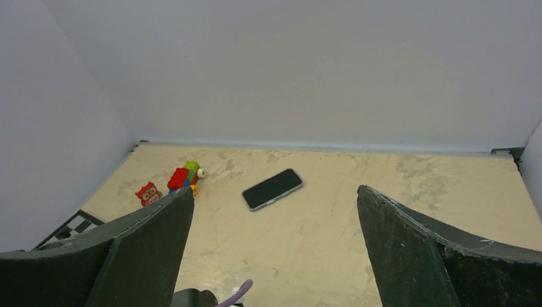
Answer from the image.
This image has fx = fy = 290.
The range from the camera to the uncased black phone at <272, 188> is 715 mm.
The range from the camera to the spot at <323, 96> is 720 mm.
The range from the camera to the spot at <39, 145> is 774 mm.
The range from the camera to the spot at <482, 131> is 660 mm.
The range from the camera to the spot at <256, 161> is 823 mm.
